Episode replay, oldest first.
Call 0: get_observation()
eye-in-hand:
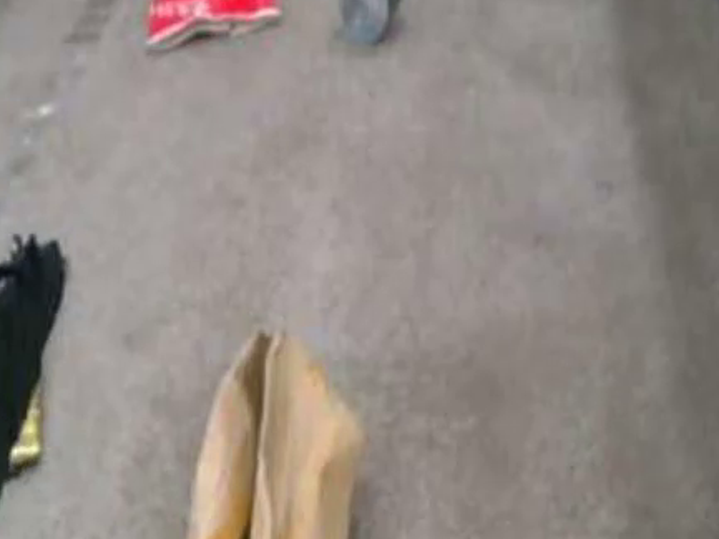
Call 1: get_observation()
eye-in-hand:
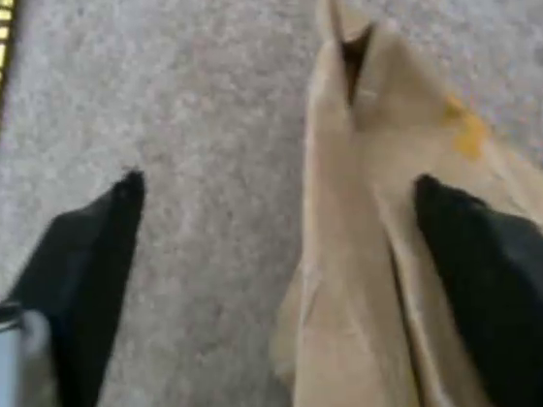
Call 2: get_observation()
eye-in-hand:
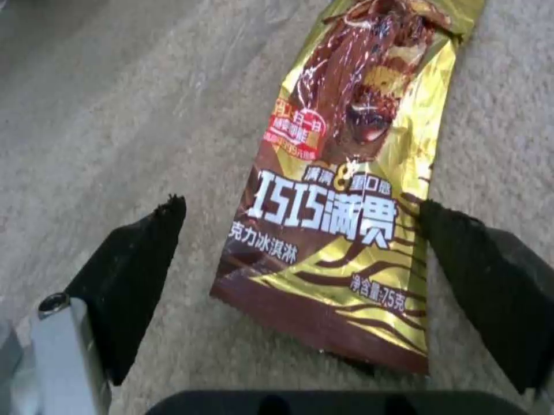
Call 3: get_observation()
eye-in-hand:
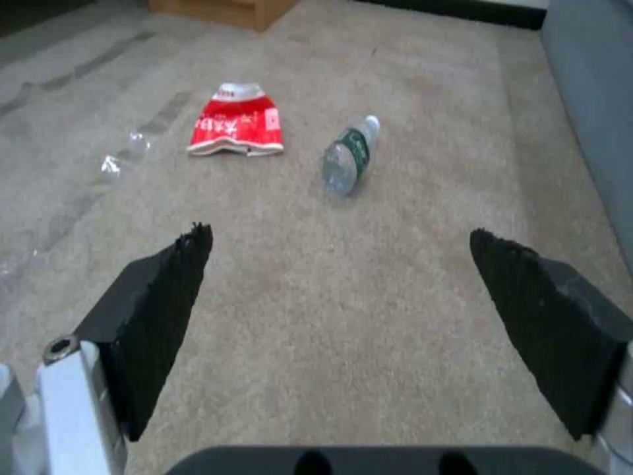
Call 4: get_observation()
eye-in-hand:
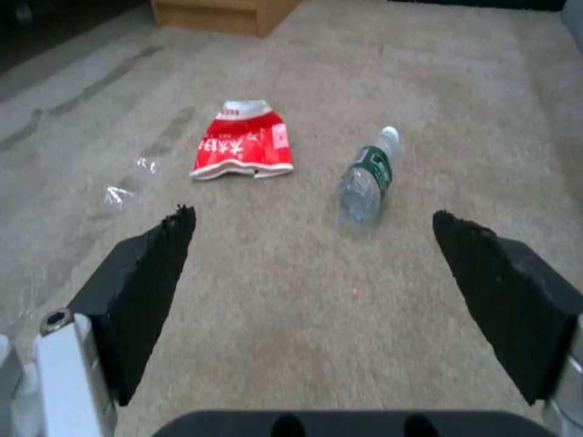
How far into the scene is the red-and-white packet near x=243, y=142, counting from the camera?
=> The red-and-white packet near x=243, y=142 sits about 19.2 inches away.
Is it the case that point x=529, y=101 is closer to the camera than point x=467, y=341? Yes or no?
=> no
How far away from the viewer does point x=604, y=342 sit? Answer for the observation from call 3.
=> 2.8 inches from the camera.
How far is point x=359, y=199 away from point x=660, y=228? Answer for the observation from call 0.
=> I'd say 10.2 inches.
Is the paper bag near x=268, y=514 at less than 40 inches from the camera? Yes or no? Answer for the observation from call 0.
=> yes
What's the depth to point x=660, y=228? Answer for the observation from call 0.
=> Looks like 27.0 inches.
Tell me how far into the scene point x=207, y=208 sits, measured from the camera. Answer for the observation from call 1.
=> 5.8 inches or so.
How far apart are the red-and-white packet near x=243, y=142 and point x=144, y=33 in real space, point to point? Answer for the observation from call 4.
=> The distance is about 27.4 inches.
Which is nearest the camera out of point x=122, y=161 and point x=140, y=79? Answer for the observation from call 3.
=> Point x=122, y=161 is closest.
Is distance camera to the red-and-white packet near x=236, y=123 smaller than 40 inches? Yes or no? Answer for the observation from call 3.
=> yes
